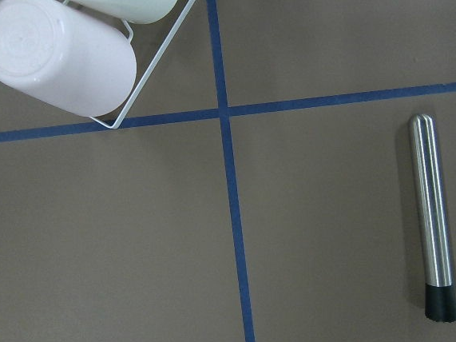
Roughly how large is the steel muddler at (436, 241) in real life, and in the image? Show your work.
Real span ≈ 21.5 cm
Opposite edges: (425, 114), (443, 321)
Apparent span = sqrt((443 - 425)^2 + (321 - 114)^2) = 208 px
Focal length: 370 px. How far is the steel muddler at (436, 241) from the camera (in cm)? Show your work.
Distance = focal length * real span / apparent span = 370 * 21.5 / 208 = 38.2 cm
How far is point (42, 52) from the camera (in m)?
0.216
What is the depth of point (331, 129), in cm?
39.0
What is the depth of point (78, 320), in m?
0.380
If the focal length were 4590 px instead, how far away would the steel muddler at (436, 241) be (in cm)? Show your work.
Distance = focal length * real span / apparent span = 4590 * 21.5 / 208 = 474.4 cm
